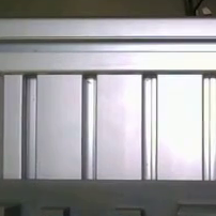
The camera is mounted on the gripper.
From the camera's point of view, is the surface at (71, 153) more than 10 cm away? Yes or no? Yes.
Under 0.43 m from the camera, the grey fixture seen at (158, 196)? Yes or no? Yes.
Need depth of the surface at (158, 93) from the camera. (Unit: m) Approximately 0.279 m.
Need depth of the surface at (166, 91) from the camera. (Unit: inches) I'd say 10.9 in.
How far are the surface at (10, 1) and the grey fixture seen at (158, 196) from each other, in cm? Looks like 105.7 cm.
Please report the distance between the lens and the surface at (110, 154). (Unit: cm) 27.9 cm, roughly.
